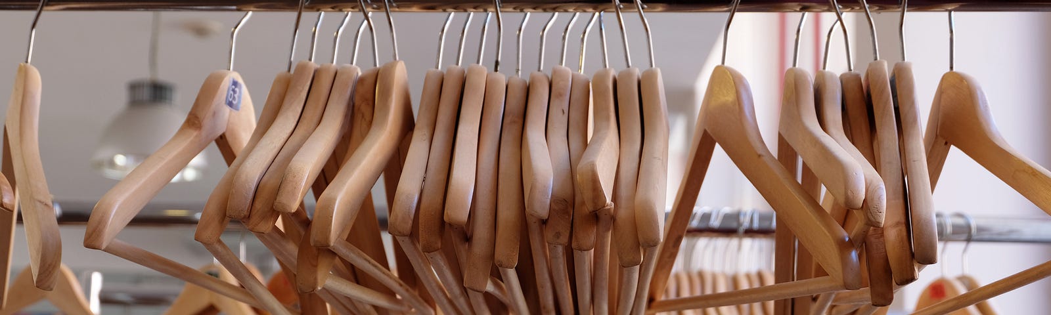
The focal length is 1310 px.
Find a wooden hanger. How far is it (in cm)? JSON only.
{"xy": [889, 173], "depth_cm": 103.8}
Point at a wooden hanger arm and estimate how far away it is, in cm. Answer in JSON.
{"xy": [364, 157], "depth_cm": 105.6}
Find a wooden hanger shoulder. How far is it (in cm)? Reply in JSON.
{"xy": [33, 176], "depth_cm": 111.9}
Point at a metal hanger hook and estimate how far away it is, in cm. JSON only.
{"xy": [520, 45], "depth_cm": 127.0}
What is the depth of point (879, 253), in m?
1.015
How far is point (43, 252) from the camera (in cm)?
107.4
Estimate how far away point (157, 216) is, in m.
1.615
